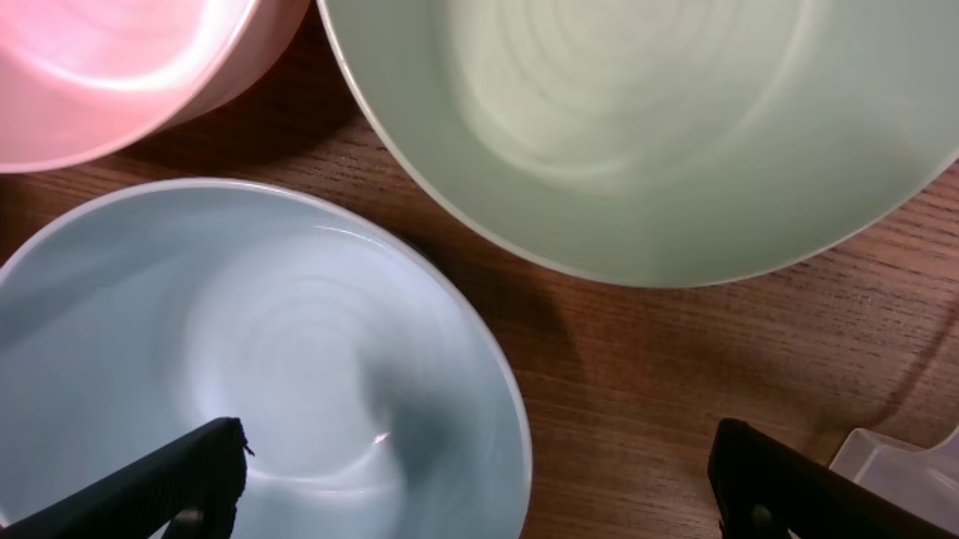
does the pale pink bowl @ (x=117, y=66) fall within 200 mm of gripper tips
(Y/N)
Y.
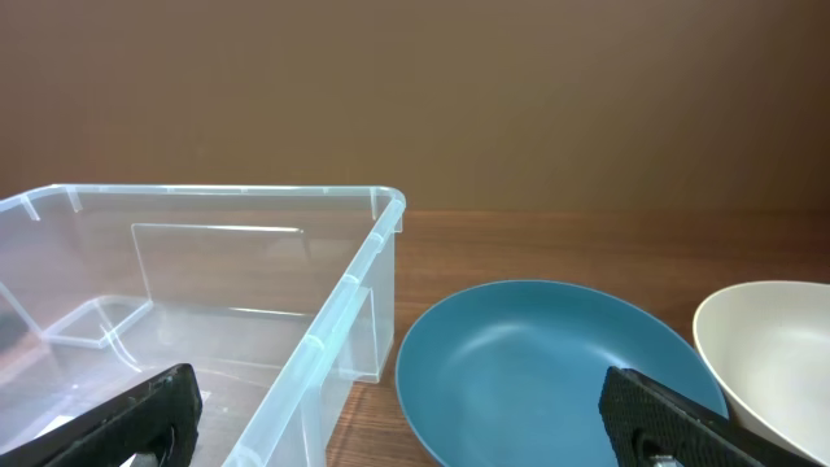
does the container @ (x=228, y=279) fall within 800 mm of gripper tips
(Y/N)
Y.
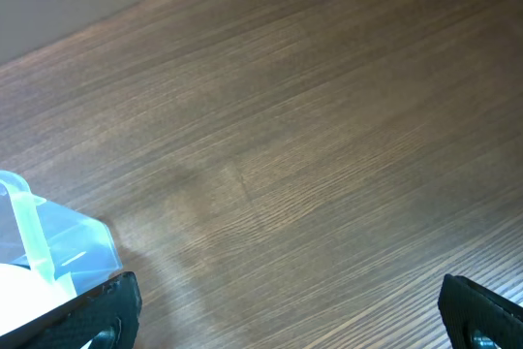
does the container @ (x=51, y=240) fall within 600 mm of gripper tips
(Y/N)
Y.
